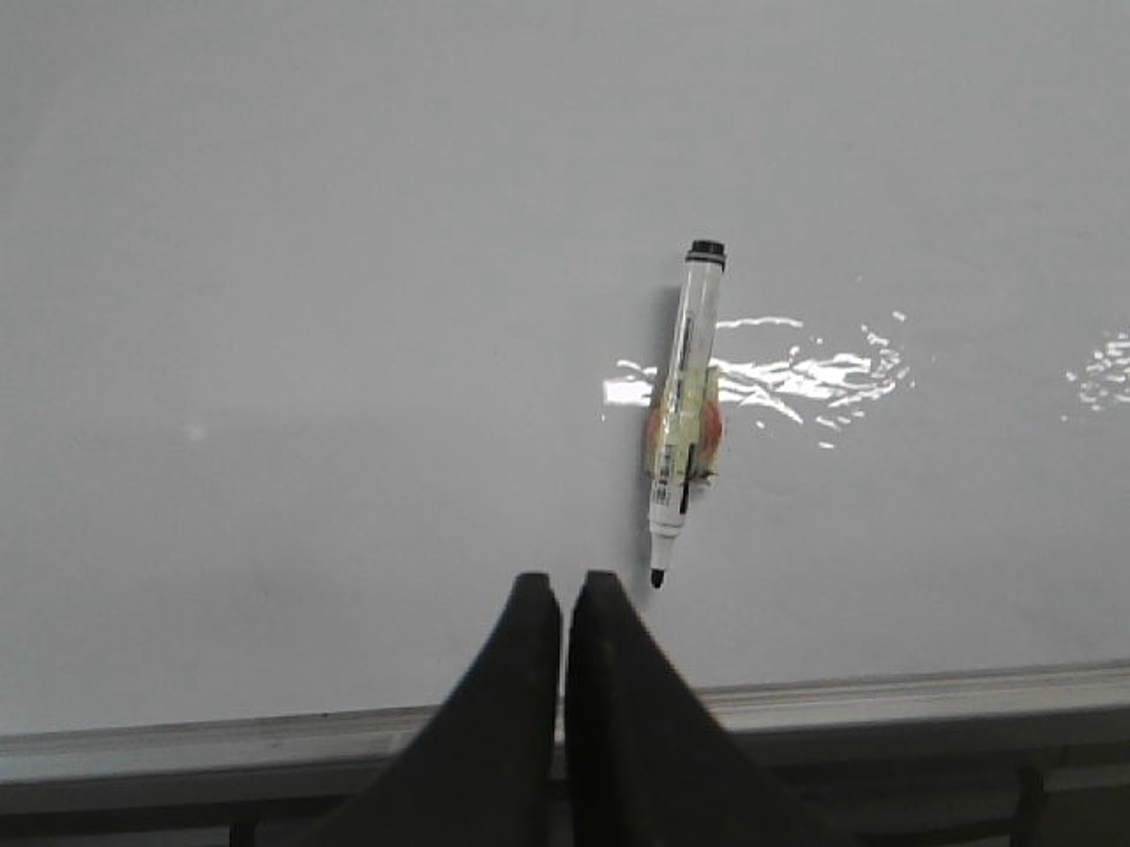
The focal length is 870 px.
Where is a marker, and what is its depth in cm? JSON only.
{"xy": [684, 389], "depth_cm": 32.8}
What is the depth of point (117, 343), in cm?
35.0
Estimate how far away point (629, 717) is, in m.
0.079
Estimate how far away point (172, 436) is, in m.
0.349
